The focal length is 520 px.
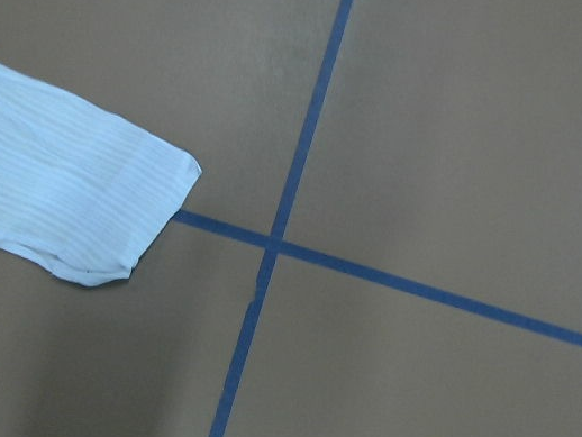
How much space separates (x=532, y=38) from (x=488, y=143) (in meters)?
0.11

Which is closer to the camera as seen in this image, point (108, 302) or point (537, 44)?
point (108, 302)

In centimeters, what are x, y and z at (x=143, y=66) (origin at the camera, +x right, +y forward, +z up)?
(-11.4, 40.2, 11.7)

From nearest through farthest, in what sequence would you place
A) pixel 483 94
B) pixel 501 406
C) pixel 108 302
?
1. pixel 108 302
2. pixel 501 406
3. pixel 483 94

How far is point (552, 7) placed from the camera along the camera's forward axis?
1.512 ft

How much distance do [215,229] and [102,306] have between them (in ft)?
0.31

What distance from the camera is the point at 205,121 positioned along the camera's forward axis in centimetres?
40.1

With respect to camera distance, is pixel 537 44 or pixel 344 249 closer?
pixel 344 249

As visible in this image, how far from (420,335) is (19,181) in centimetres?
31.4

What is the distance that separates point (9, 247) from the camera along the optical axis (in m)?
0.36

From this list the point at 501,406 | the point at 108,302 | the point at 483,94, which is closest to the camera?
the point at 108,302

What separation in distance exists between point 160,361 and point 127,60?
0.748 feet

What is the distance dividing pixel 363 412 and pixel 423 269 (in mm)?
116

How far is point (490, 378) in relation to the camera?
392 mm

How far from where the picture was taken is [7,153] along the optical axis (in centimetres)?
37.5

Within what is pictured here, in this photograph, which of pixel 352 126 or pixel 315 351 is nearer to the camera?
pixel 315 351

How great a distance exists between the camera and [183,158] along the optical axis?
1.279ft

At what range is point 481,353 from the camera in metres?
0.40

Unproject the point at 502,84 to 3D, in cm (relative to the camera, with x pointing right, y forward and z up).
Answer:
(18.0, 44.0, 11.4)

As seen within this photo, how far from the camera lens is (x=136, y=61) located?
0.40 meters

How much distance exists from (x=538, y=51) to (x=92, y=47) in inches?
14.63

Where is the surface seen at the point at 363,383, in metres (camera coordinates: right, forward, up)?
(0.053, 0.378, -0.120)

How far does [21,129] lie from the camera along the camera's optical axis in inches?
14.94
